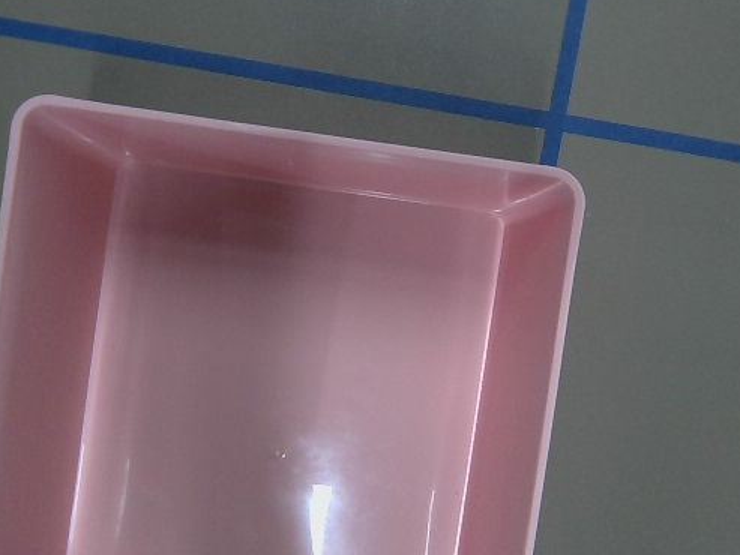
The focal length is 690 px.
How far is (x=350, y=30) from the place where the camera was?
40.0 centimetres

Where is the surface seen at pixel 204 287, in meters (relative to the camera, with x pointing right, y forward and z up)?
(-0.095, 0.397, -0.006)

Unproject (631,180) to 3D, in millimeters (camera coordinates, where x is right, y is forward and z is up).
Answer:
(151, 406, 56)

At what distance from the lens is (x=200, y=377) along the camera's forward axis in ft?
1.302

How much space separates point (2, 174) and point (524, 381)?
311 mm

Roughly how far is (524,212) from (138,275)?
0.717ft

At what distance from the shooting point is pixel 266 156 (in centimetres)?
34.4

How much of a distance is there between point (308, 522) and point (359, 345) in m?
0.107

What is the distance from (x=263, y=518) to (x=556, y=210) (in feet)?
0.779

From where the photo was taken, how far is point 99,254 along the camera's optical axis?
0.388m

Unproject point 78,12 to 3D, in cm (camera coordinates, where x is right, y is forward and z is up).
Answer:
(-16.6, 39.6, 15.2)

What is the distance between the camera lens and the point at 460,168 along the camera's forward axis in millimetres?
316

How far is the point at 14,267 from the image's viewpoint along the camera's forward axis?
304 millimetres

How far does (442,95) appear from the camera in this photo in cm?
40.2

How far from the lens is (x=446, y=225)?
0.401 meters

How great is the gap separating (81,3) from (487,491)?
35.6cm

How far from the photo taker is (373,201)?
0.399 metres

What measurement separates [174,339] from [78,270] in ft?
0.215
